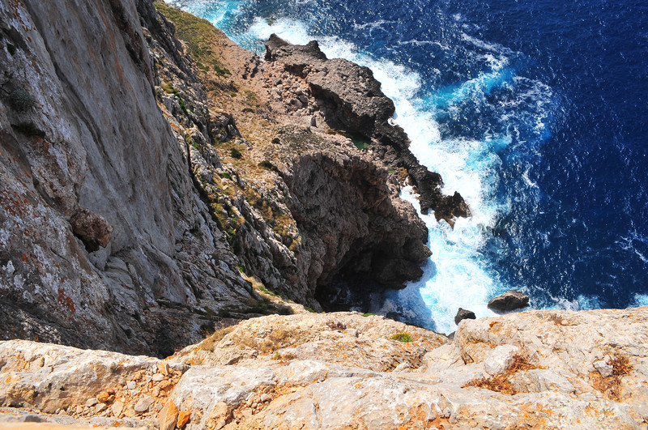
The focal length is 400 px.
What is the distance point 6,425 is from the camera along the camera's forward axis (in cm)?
653

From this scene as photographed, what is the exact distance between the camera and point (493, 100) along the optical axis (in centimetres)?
7550

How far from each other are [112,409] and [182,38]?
235 ft

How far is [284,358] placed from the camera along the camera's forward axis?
1306cm

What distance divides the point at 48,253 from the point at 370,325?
12.5 meters

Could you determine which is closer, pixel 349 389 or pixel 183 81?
pixel 349 389

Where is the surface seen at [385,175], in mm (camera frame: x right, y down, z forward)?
(7967, -5103, 50906)

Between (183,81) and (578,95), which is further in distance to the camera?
(578,95)

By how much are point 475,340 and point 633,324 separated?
4638 millimetres

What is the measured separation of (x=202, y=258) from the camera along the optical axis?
25078mm

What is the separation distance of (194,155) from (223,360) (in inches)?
921

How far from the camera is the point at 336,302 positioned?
2242 inches

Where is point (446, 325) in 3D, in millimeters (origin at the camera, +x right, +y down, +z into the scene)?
(17066, 15320, 55062)

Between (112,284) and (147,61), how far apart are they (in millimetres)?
15944

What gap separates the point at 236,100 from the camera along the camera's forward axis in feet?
195

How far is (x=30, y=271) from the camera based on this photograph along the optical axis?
10.0 metres

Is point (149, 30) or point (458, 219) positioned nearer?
point (149, 30)

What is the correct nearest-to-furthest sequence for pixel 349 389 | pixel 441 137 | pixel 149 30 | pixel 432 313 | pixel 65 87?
pixel 349 389, pixel 65 87, pixel 149 30, pixel 432 313, pixel 441 137

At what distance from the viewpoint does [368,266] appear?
2352 inches

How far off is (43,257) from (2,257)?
129cm

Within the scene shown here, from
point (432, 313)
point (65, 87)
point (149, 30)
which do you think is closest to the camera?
point (65, 87)

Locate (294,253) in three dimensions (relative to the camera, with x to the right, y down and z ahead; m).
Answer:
(-2.79, 3.60, 37.41)

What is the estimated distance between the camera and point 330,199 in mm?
47906
